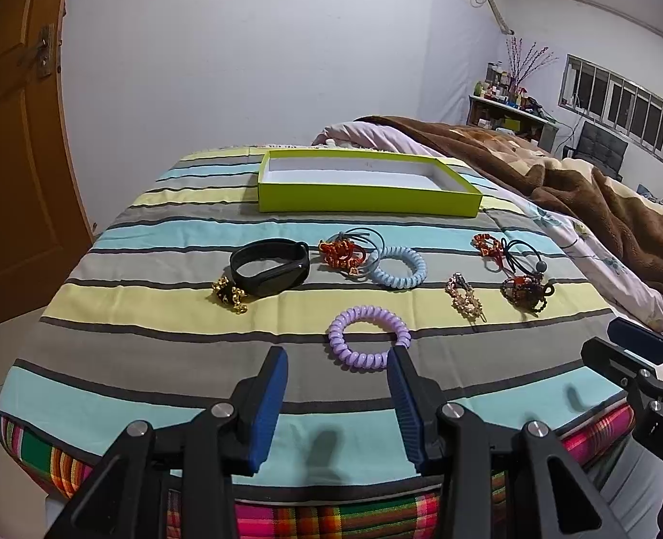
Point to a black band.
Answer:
(270, 273)

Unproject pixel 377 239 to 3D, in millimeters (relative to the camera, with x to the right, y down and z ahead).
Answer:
(46, -30, 292)

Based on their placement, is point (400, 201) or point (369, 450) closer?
point (369, 450)

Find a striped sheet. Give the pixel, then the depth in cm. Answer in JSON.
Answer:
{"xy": [148, 302], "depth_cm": 19.9}

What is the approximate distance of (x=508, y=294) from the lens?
0.239m

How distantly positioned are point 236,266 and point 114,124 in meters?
1.221

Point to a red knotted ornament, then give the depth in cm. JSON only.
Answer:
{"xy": [342, 254], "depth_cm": 25.2}

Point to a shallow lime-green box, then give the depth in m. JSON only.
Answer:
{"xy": [368, 196], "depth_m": 0.322}

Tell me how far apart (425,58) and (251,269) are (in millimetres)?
2084

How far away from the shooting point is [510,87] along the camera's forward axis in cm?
194.2

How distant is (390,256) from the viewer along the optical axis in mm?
270

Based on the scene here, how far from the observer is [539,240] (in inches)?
12.82

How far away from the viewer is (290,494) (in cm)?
10.6

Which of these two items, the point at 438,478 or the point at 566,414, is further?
the point at 566,414

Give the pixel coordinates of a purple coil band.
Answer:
(368, 339)

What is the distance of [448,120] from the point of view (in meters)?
2.041

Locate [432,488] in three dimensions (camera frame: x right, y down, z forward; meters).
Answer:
(0.049, 0.106, 0.108)

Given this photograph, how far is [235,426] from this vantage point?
0.072 metres

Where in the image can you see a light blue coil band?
(399, 268)

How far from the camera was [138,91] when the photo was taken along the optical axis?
866 mm

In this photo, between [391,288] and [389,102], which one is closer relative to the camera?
[391,288]

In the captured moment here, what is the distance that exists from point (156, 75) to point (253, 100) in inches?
19.18

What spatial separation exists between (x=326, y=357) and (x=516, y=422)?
12.8 cm
